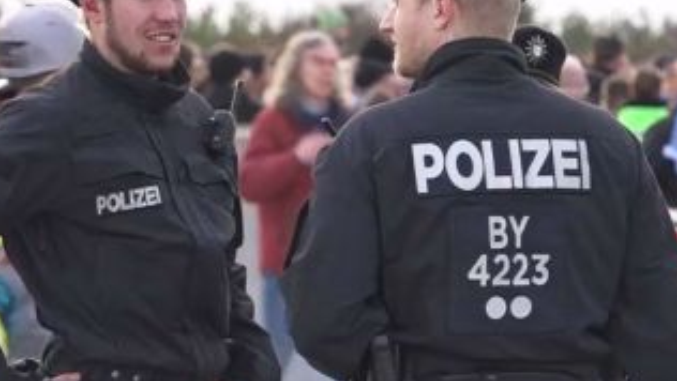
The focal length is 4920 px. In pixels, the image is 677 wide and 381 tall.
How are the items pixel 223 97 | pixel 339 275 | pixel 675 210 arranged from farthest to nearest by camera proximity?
pixel 223 97, pixel 675 210, pixel 339 275

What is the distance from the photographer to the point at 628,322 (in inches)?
368

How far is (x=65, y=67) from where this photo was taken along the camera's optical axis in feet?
33.8

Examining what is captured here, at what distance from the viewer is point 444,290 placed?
29.9 feet

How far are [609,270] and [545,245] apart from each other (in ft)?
0.66

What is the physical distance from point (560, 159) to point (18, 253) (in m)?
1.20

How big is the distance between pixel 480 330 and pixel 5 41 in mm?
2027

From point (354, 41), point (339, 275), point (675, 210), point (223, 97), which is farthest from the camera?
point (354, 41)

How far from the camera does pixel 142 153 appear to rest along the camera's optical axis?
969cm

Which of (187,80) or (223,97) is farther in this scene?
(223,97)

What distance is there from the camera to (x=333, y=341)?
9.10 m

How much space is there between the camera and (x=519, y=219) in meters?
9.16

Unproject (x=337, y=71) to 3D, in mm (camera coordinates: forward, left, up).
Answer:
(21814, 5, 527)

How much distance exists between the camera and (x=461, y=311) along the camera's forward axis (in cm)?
911

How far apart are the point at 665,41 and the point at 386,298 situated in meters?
42.4

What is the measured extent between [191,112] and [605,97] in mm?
15658

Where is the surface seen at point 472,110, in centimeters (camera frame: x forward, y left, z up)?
(921, -25, 15)

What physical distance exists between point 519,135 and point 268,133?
1214 centimetres

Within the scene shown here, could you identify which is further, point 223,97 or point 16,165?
point 223,97

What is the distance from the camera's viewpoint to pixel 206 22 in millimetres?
58306

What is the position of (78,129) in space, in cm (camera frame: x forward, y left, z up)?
(965, 51, 12)

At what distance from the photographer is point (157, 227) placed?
9.65 m
